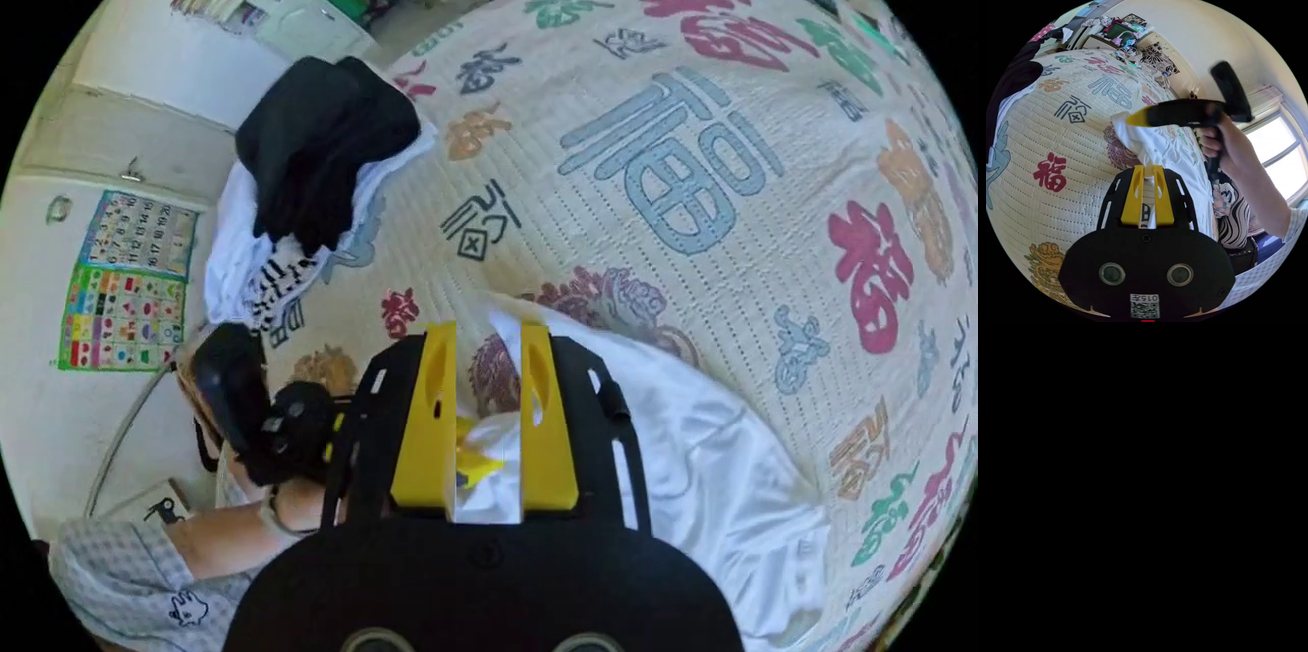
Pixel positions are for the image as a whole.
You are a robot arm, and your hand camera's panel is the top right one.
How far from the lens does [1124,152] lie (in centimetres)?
18.6

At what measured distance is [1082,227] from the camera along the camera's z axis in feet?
0.295

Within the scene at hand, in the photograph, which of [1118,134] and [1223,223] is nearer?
[1118,134]

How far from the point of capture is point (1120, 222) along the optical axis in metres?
0.061

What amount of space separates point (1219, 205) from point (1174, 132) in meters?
0.662

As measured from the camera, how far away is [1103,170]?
14.4cm

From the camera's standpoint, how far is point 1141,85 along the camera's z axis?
1.483ft

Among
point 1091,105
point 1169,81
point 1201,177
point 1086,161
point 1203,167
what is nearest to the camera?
point 1086,161

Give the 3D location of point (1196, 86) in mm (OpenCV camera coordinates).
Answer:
(950, -1458, 1380)

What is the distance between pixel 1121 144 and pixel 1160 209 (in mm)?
153

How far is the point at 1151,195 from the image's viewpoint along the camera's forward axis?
0.188 meters

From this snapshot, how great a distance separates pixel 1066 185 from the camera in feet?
0.318

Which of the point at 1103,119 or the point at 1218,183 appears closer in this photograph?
the point at 1103,119

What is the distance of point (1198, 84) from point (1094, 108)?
7.004 ft

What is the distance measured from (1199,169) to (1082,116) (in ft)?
2.044

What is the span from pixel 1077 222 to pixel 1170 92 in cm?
169.4

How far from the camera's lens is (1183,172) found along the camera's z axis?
1.125ft

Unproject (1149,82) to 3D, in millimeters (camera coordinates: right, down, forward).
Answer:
(19, -677, 670)

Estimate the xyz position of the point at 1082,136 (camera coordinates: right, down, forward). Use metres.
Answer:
(-0.106, -0.041, 0.134)

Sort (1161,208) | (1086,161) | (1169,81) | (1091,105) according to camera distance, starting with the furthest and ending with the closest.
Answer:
(1169,81) → (1091,105) → (1086,161) → (1161,208)

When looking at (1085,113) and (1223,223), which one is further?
(1223,223)

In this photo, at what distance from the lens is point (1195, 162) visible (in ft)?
1.690

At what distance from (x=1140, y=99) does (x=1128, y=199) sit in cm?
40.5
